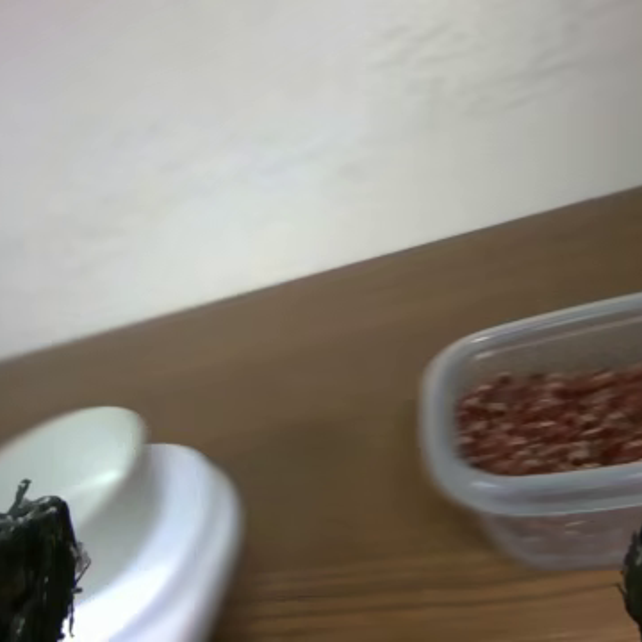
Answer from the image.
Find the left/right offset of the bowl at 562,518 relative to the tips of the gripper. Report lengths in cm. No need to be exact. Count left as positive.
-8

What's the approach distance from the fingertips to the bowl at 562,518 (cm)? No need to be exact.
10

